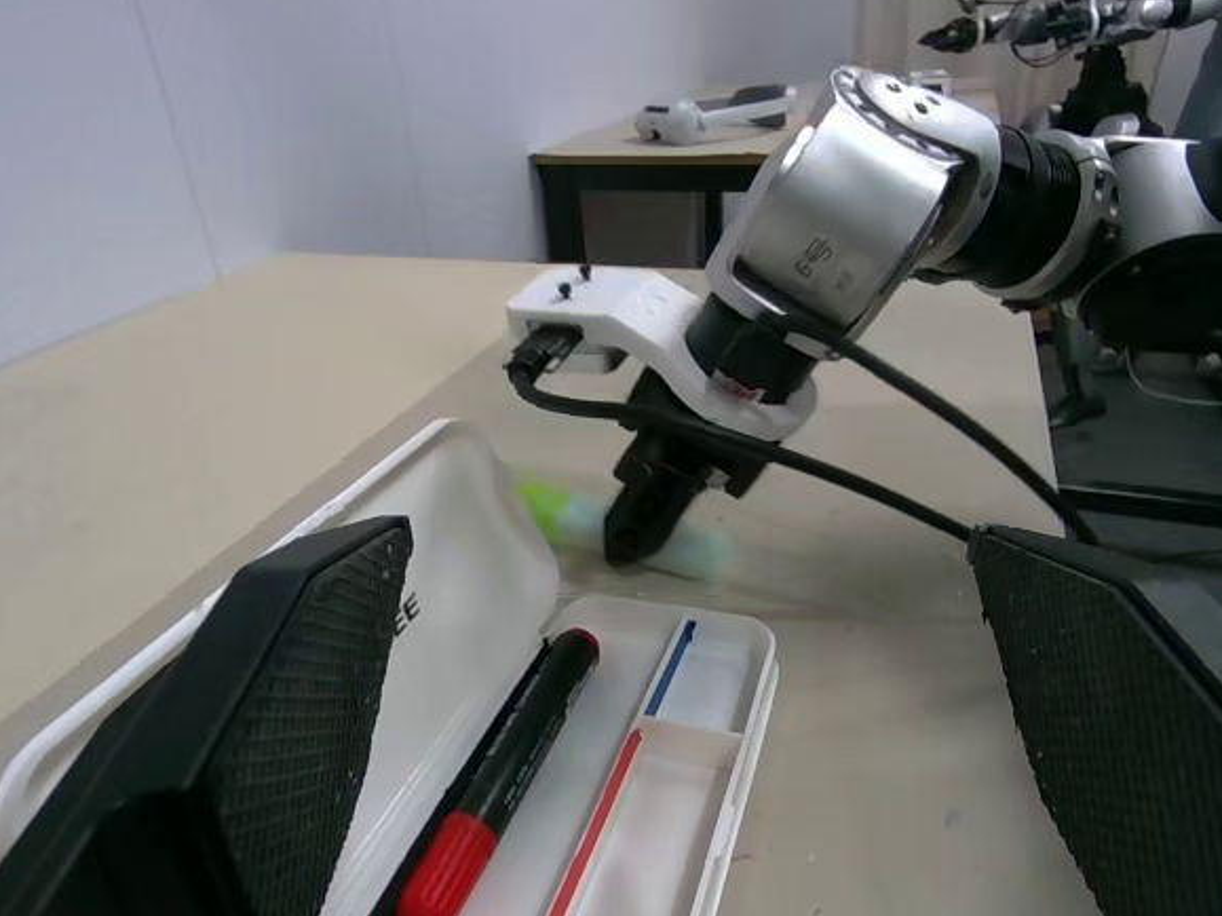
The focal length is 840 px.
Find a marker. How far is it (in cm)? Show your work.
Location: (465, 841)
Edges: (476, 772), (521, 799)
Span in the image = √((521 − 476)² + (799 − 772)²) = 52 px
Physical span ≈ 1.6 cm
Distance = focal length × physical span / span in the image = 840 × 1.6 / 52 = 25.8 cm
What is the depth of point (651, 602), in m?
0.342
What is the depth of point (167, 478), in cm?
47.5
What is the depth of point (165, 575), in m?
0.387
